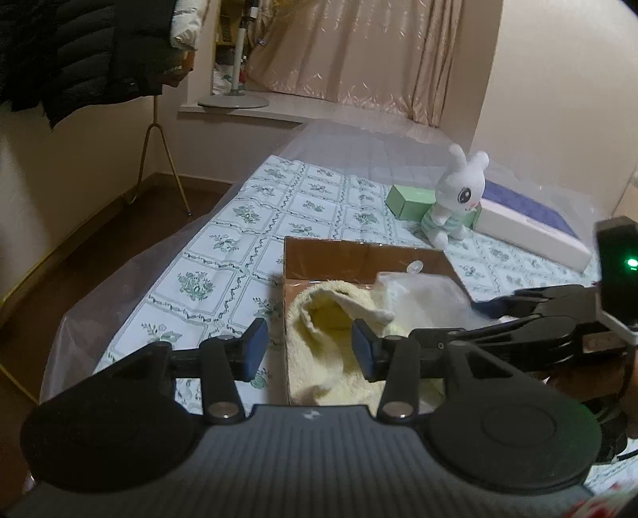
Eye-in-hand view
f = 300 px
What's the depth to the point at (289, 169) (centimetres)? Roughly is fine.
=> 64 centimetres
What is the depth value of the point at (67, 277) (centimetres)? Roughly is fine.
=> 89 centimetres
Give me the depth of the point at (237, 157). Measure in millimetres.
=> 1442 millimetres
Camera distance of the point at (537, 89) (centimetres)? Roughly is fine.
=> 95 centimetres
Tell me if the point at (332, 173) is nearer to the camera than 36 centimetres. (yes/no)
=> No
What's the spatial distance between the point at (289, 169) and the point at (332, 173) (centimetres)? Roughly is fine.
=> 10 centimetres
